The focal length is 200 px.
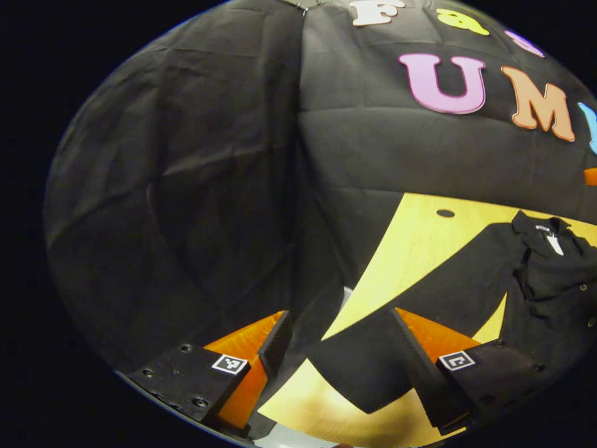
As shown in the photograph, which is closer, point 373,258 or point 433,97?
point 373,258

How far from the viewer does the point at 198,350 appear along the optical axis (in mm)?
75

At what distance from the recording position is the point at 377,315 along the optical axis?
21.6 cm

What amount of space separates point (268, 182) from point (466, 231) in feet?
1.800

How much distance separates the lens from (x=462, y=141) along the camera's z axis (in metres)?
0.421

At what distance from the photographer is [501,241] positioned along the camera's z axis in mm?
251

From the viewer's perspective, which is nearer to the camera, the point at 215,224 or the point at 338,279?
the point at 215,224

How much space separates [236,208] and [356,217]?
51.8cm

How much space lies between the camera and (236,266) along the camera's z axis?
489 millimetres

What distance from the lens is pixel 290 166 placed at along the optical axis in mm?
730

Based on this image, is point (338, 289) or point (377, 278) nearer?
point (377, 278)

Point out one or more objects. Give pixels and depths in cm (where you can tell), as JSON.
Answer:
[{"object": "black buttoned garment", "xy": [564, 293]}, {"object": "yellow wooden table", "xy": [414, 249], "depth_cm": 33.0}, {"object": "cuff", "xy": [363, 374]}]

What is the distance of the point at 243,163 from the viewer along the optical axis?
0.492 m

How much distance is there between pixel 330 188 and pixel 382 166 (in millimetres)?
249

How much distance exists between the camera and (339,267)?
3.276 feet

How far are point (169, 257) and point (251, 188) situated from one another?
293mm

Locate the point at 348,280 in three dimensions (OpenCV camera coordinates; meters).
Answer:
(0.275, 0.366, 1.058)

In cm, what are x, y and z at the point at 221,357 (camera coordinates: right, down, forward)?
(-4.3, 7.3, 7.2)
